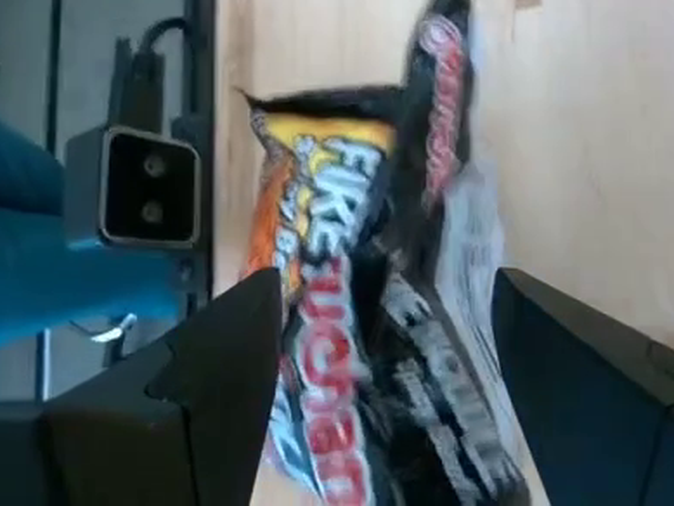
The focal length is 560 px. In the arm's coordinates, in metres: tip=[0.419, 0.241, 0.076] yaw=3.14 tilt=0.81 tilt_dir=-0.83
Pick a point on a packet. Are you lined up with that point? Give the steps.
Packet: pixel (366, 281)
Going straight down, the gripper lands at: (413, 293)
Gap right in the picture ≈ -0.009 m
Gap up in the picture ≈ 0.002 m
Picture right, in the arm's axes = (cos(yaw), sin(yaw)) = (cos(3.14), sin(3.14)) = (-1.000, 0.002)
Picture up, in the arm's axes = (-sin(yaw), cos(yaw)) = (-0.002, -1.000)
Move = gap right × picture right + gap up × picture up = -0.009 × (-1.000, 0.002) + 0.002 × (-0.002, -1.000) = (0.009, -0.002) m
New position = tip + move = (0.419, 0.241) + (0.009, -0.002) = (0.428, 0.239) m
Distance to move = √(0.009² + (-0.002)²) = 0.009 m
Lined up (within 0.02 m)? 0.009 < 0.02, so yes
